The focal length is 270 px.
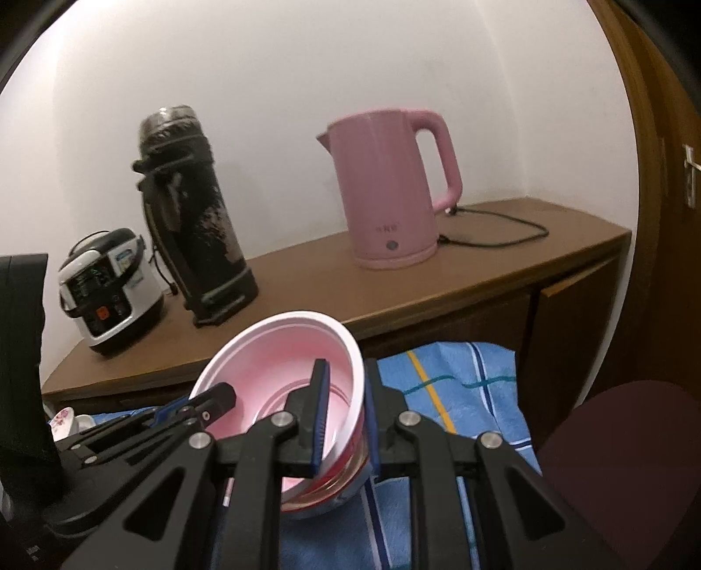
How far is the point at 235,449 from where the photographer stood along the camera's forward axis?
0.220 feet

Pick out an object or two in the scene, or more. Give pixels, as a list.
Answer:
- floral dish [61,419]

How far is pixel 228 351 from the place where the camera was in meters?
0.165

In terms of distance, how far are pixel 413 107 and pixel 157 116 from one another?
1.827 ft

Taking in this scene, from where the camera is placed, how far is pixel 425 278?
33.8 cm

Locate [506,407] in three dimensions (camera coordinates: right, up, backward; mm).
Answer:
(168, -110, -222)

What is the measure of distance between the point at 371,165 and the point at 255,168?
0.350 meters

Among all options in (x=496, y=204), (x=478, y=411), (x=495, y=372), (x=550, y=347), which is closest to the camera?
(x=478, y=411)

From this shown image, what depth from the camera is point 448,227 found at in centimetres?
48.9

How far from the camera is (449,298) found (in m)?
0.296

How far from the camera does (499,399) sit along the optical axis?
23.0 cm

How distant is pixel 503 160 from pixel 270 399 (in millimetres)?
810

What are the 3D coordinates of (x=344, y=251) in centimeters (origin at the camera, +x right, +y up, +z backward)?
(0.4, 9.2, -50.6)

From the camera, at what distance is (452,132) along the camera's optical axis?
55.4cm

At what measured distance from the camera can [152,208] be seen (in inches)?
10.54

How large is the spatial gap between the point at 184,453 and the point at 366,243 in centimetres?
36.5

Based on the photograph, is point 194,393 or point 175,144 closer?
point 194,393

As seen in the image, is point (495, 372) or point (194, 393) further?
point (495, 372)
